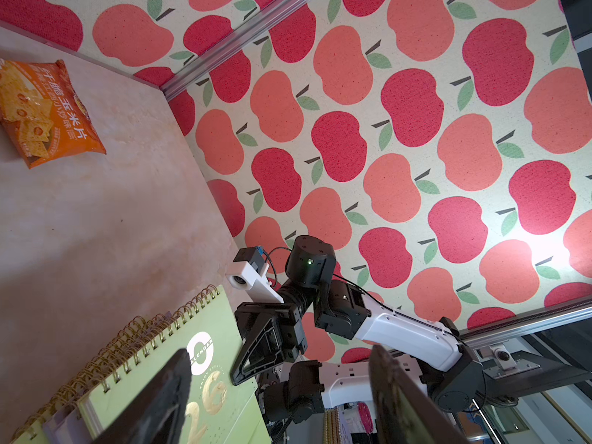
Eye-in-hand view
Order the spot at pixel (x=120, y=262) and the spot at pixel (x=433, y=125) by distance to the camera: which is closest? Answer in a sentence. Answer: Measured from the camera, the closer of the spot at pixel (x=120, y=262) and the spot at pixel (x=433, y=125) is the spot at pixel (x=120, y=262).
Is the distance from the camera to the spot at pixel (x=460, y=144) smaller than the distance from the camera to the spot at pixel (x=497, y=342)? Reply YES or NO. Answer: YES
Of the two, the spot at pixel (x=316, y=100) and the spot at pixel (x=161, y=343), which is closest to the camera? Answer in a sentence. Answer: When the spot at pixel (x=316, y=100) and the spot at pixel (x=161, y=343) are compared by distance to the camera, the closer is the spot at pixel (x=161, y=343).
